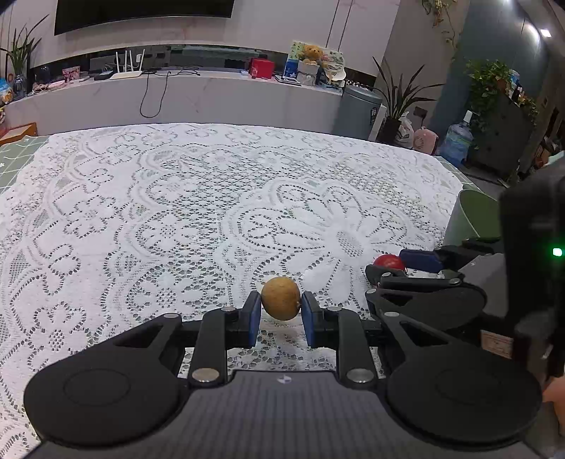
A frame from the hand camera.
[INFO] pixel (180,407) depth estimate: 4.7 cm
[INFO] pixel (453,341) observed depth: 6.7 cm
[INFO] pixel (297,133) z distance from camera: 48.2 cm
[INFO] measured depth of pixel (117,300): 16.7 cm
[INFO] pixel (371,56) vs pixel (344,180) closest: pixel (344,180)
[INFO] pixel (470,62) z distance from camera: 162.5 cm
